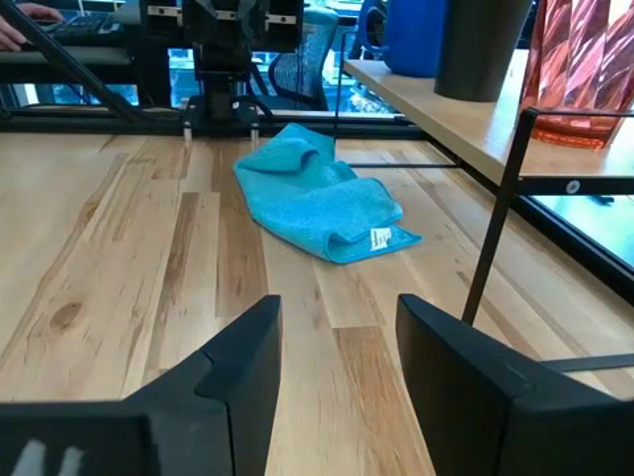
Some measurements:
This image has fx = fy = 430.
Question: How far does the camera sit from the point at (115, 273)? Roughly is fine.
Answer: Around 367 mm.

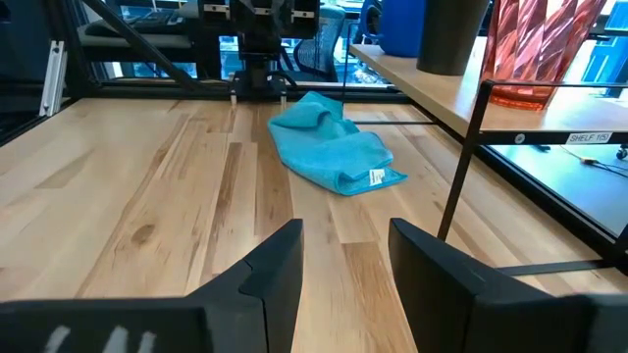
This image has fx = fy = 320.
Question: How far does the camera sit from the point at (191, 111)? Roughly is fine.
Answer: Around 641 mm.

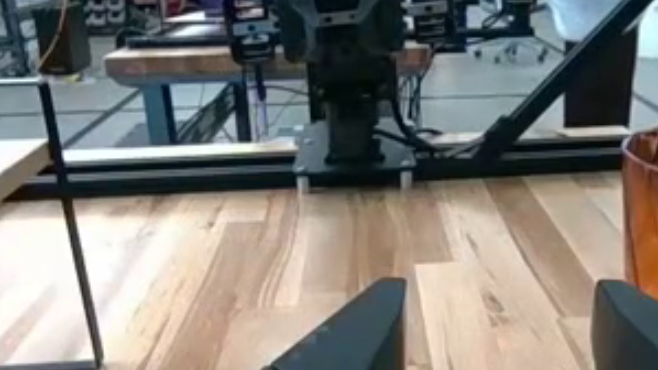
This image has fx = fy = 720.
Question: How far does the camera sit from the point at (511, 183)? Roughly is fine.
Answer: Around 746 mm.

